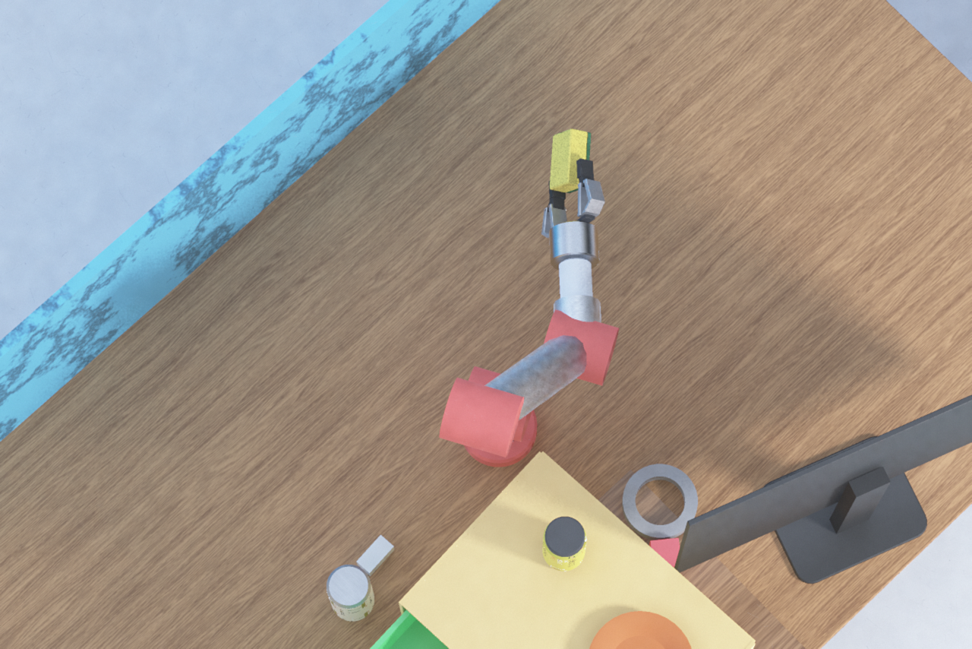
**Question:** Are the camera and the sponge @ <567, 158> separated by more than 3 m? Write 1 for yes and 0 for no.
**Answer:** 1

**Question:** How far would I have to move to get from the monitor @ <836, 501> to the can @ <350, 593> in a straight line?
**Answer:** 0.7 m

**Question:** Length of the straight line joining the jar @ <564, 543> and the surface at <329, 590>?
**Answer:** 0.4 m

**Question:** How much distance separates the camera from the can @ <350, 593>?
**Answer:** 4.3 m

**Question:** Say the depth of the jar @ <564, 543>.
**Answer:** 4.1 m

